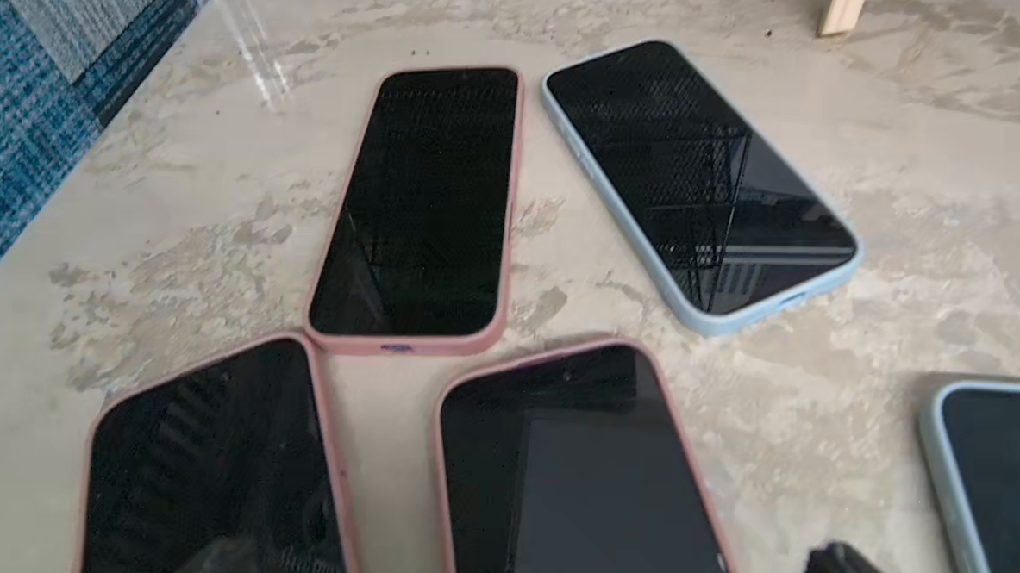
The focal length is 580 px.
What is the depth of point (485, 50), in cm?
30.7
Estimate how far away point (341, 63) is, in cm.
31.0
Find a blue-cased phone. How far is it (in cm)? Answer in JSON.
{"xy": [702, 187], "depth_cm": 23.2}
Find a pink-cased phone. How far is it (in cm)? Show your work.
Position in the image: (422, 205)
Edge pixels: (341, 203), (509, 217)
Apparent size = sqrt((509 - 341)^2 + (217 - 203)^2) = 169 px
Physical size ≈ 7.1 cm
Depth = focal length * physical size / apparent size = 580 * 7.1 / 169 = 24.4 cm
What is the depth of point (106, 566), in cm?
15.9
